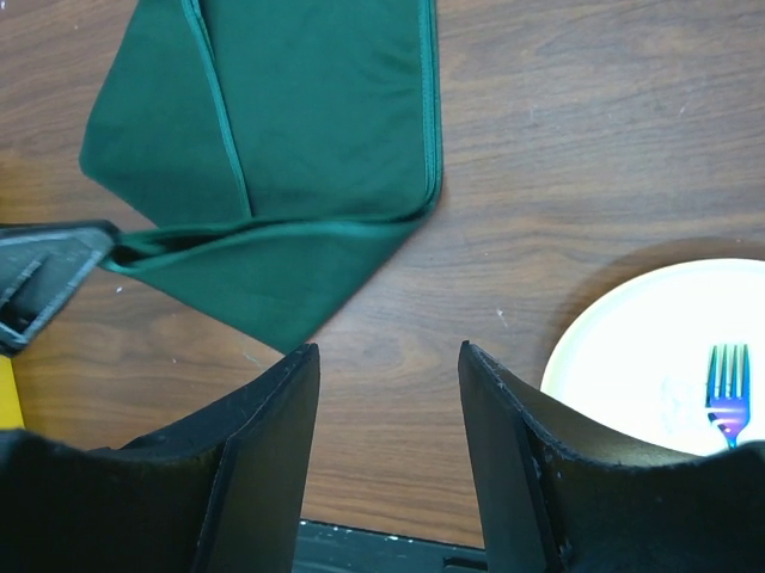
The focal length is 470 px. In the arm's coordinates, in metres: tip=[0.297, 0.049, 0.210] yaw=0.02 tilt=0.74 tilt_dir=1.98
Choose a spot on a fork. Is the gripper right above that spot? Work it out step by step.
Fork: at (729, 412)
Where the gripper would land: (483, 266)
Offset right in the image ≈ 0.160 m
Offset up in the image ≈ -0.084 m
Image right, in the arm's axes = (cos(yaw), sin(yaw)) = (cos(0.02), sin(0.02)) = (1.000, 0.020)
Image up, in the arm's axes = (-sin(yaw), cos(yaw)) = (-0.020, 1.000)
Move = offset right × image right + offset up × image up = 0.160 × (1.000, 0.020) + (-0.084) × (-0.020, 1.000) = (0.162, -0.081) m
Target = tip + move = (0.297, 0.049) + (0.162, -0.081) = (0.459, -0.032) m
Length of the move = √(0.162² + (-0.081)²) = 0.181 m
Lined up (within 0.02 m)? 0.181 ≥ 0.02, so no
